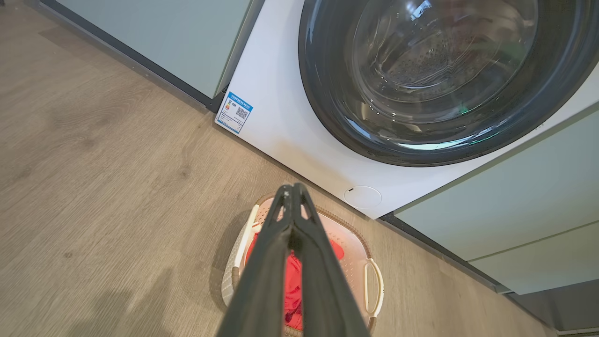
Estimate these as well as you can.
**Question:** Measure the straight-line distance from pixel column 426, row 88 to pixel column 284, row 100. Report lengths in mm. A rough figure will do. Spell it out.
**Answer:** three hundred seven millimetres

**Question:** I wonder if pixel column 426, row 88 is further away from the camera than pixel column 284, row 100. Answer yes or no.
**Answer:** no

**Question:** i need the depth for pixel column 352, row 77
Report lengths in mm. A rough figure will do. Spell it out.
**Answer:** four hundred seventy-three millimetres

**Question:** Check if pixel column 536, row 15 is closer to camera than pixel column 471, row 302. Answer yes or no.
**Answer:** yes

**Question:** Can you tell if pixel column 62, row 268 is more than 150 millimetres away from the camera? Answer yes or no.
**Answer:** yes

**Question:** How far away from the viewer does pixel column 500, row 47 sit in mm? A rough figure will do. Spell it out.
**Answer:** three hundred eighty-six millimetres

